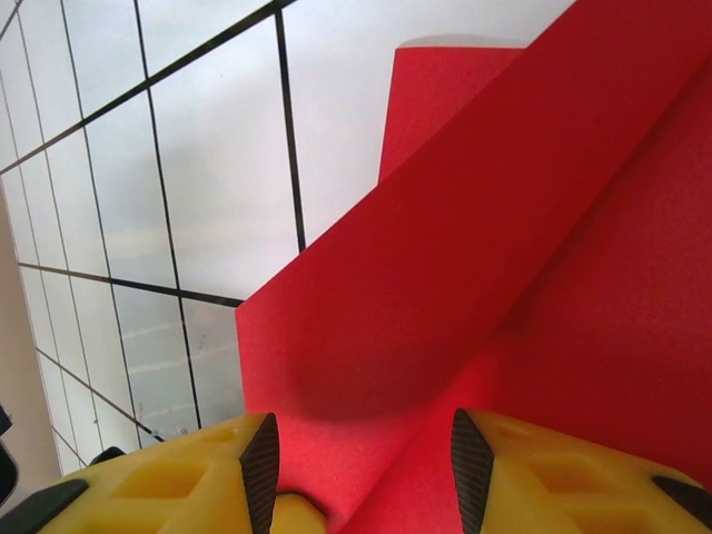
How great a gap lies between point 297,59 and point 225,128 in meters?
0.05

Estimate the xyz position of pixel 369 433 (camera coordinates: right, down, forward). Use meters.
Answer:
(0.004, 0.040, 0.108)

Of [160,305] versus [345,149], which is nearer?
[345,149]

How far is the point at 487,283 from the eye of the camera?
0.296 feet

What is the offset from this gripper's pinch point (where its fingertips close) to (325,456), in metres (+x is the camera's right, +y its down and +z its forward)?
(-0.010, 0.014, 0.021)

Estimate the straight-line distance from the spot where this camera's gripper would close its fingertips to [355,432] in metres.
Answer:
0.02

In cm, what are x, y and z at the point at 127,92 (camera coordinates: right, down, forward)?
(-11.5, -9.0, 22.0)

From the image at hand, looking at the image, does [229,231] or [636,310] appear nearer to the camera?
[636,310]

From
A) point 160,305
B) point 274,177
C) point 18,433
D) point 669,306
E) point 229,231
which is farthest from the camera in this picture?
point 18,433

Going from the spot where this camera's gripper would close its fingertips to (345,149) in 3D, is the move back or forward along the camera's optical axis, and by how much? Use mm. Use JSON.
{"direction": "forward", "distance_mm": 33}

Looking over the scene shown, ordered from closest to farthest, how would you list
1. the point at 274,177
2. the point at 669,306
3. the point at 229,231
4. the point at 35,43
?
the point at 669,306, the point at 274,177, the point at 229,231, the point at 35,43

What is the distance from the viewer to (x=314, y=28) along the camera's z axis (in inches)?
4.97

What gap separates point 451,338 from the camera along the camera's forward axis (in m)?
0.10

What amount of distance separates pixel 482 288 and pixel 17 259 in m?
0.58

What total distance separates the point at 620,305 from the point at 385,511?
0.09 m

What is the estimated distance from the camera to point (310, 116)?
0.13m

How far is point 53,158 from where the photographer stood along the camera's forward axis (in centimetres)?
32.8

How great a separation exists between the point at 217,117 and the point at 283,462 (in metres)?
0.13

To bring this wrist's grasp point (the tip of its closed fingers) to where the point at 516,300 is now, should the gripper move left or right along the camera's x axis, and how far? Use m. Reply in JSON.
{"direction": "right", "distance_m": 0.033}

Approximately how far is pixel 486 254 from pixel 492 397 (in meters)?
0.04

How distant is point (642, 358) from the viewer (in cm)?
8.3

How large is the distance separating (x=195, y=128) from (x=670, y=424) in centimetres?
18.2

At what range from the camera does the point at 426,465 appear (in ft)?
0.38

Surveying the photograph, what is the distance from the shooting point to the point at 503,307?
93 millimetres

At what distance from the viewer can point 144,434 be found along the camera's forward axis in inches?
11.71

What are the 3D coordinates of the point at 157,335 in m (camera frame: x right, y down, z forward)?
(-0.113, 0.036, 0.249)

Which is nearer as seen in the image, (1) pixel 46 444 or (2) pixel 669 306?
(2) pixel 669 306
